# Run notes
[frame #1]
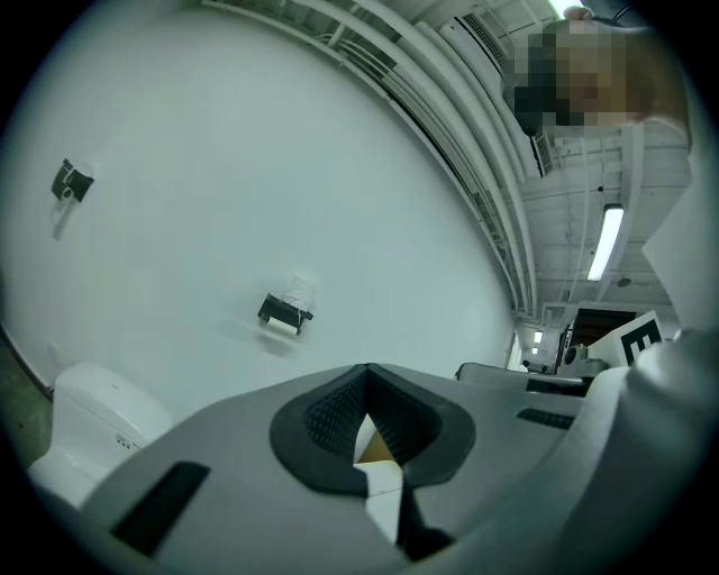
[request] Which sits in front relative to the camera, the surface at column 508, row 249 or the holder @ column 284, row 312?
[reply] holder @ column 284, row 312
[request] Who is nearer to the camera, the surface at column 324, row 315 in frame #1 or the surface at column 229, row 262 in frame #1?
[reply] surface at column 229, row 262 in frame #1
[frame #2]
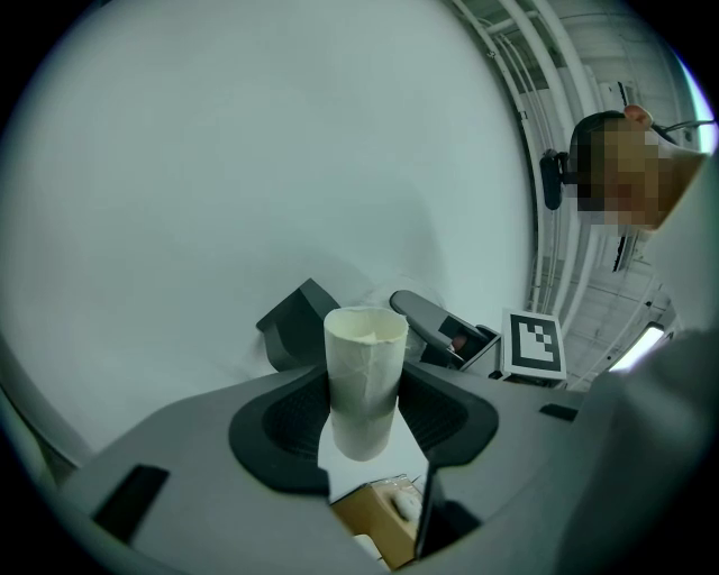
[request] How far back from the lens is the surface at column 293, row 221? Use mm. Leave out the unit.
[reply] 193
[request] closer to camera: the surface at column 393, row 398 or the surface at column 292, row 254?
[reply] surface at column 393, row 398
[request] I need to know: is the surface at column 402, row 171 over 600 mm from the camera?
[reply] No.
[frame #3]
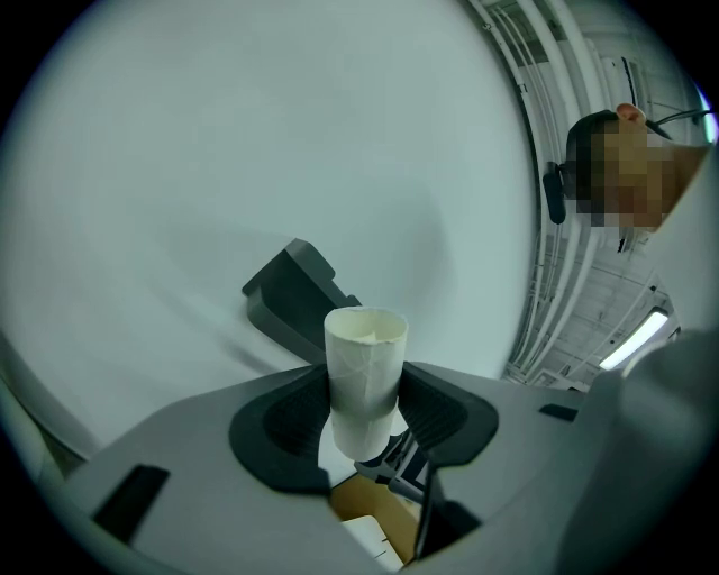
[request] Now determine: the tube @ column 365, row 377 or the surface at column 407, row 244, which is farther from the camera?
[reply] surface at column 407, row 244
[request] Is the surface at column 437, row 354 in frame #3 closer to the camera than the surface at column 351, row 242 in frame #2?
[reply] No.
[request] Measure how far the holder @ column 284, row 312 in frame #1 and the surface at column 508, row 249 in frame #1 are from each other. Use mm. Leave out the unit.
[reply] 2566
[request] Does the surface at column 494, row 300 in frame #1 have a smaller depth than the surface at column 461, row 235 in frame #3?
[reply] No.
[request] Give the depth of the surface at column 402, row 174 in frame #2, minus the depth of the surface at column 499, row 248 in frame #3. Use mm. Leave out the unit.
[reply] -316
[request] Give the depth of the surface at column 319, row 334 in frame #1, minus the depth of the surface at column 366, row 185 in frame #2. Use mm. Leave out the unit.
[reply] 451
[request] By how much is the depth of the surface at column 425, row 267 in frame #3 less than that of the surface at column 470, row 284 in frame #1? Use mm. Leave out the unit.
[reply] 1168
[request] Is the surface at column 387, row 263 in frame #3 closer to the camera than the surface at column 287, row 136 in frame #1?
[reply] Yes.
